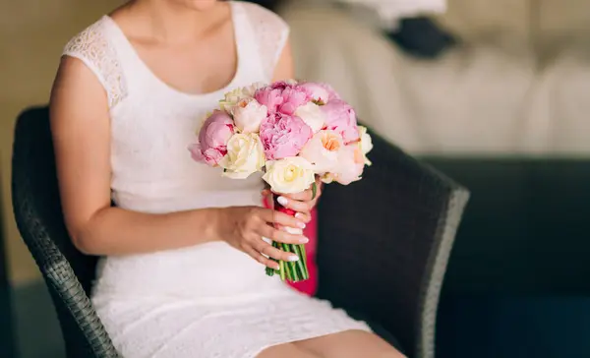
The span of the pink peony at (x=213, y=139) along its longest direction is 9 centimeters.
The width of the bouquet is 32 centimeters.
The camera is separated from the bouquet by 191 centimeters.
